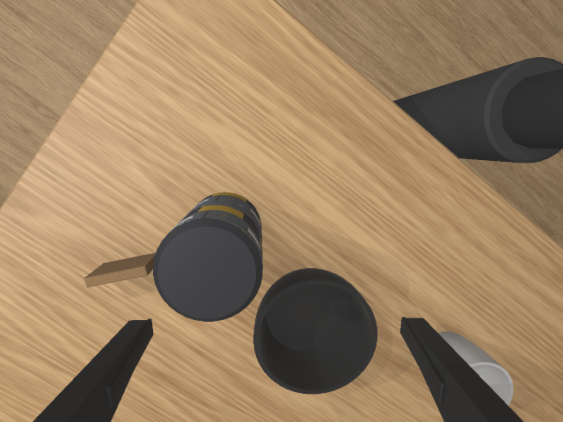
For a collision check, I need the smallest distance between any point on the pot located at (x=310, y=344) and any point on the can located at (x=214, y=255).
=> 29 mm
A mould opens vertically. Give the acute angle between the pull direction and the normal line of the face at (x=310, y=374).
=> 84°
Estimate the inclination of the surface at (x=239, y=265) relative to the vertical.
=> 90°
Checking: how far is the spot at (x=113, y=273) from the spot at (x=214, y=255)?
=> 132 mm
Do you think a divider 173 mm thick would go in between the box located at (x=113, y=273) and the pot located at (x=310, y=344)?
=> No
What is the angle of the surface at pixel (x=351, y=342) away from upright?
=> 12°
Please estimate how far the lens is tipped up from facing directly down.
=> 11°
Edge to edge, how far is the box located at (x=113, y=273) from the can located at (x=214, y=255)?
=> 34 mm
